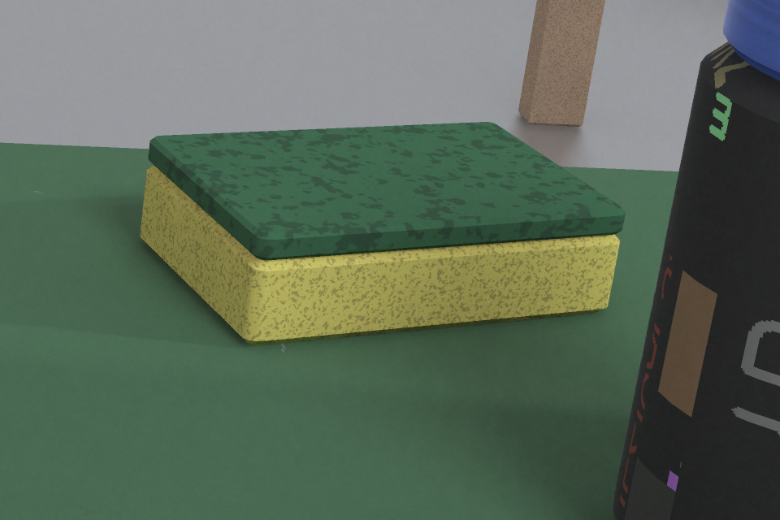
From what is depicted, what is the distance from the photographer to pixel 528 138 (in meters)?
3.159

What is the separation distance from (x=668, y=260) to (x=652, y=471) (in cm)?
3.7

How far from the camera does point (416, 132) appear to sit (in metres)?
0.522

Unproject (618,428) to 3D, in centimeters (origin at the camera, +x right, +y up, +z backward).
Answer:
(4.7, -3.4, -44.6)

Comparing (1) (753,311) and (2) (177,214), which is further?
(2) (177,214)

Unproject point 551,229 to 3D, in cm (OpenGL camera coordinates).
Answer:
(3.6, 0.7, -48.3)

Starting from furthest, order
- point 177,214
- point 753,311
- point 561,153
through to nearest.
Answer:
point 561,153
point 177,214
point 753,311

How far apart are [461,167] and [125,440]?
4.95 inches

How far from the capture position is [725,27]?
366 millimetres

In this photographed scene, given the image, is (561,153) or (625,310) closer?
(625,310)

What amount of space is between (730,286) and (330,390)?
11.0 cm

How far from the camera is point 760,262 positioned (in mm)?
355

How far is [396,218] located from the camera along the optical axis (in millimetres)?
466

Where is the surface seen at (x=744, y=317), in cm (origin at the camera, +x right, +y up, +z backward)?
(5.8, -0.9, -35.9)

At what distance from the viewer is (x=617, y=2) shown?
12.989ft

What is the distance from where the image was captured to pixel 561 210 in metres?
0.485

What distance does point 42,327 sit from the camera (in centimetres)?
45.3

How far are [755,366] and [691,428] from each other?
0.059 feet

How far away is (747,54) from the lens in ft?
1.165

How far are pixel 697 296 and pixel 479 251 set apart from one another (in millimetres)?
114

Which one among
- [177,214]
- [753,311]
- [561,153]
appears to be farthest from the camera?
[561,153]

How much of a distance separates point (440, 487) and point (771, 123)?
104 mm
